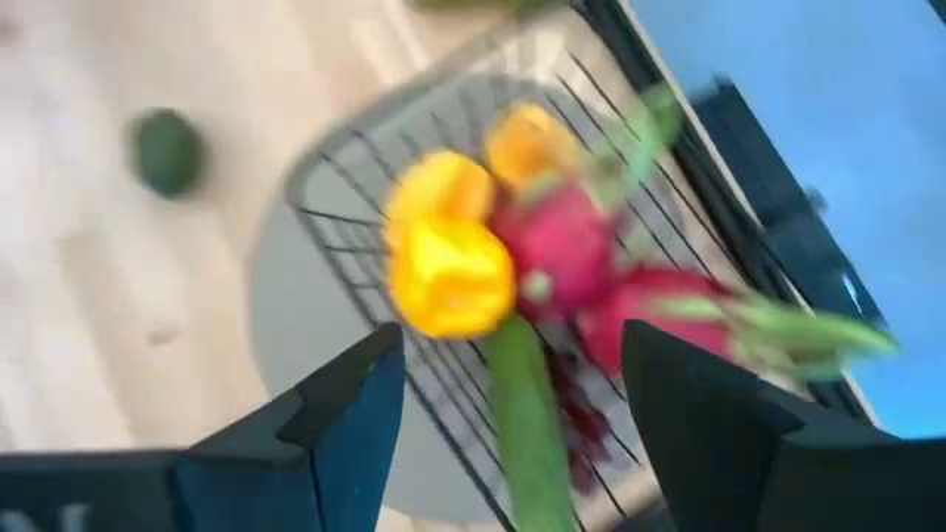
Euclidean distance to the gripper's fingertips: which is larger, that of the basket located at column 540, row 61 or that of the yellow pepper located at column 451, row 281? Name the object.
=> The basket.
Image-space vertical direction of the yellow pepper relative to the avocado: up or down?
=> Down.
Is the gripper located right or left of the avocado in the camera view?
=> Right.
